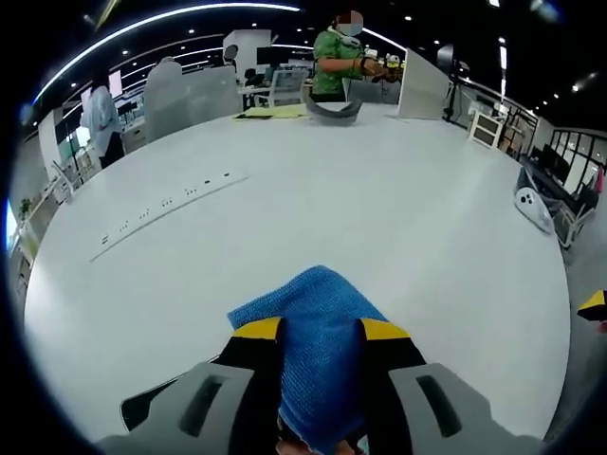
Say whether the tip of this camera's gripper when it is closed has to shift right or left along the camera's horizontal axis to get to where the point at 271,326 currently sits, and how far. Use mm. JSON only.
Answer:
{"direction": "left", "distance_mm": 21}

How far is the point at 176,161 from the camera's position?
0.353 meters

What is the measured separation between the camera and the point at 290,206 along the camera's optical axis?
0.236 m

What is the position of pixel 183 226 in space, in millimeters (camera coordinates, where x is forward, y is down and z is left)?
(205, -8, 161)

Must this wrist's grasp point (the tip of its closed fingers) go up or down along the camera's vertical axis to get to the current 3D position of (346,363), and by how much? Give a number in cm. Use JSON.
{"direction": "down", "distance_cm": 2.3}

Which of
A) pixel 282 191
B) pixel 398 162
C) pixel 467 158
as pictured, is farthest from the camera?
pixel 467 158

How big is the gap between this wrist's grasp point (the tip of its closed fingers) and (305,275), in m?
0.024

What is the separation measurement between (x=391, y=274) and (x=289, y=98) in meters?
2.657

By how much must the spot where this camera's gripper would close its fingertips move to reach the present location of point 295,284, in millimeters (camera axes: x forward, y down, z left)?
(3, -17, 11)

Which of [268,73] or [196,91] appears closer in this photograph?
[196,91]

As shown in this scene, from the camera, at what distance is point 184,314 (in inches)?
5.14

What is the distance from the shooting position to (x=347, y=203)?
0.799 ft

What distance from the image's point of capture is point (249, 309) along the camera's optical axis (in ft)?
0.377

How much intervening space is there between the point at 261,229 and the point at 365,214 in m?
0.119

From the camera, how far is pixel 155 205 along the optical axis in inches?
9.27

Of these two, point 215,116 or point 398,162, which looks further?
point 215,116

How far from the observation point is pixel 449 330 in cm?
12.7

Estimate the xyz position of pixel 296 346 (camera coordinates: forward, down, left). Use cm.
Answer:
(10.4, 6.7, 1.1)

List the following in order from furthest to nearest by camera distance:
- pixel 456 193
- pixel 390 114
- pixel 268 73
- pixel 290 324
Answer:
pixel 268 73, pixel 390 114, pixel 456 193, pixel 290 324

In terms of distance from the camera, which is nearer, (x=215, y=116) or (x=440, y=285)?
(x=440, y=285)

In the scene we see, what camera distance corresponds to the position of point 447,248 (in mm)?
194

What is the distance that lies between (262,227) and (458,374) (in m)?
0.234

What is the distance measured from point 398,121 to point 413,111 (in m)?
0.240

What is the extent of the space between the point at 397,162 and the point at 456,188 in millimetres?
127

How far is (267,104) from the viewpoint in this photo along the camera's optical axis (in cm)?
203.7

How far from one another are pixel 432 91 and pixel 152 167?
1337mm

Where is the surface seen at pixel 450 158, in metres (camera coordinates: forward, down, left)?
(0.425, -0.199, -0.361)
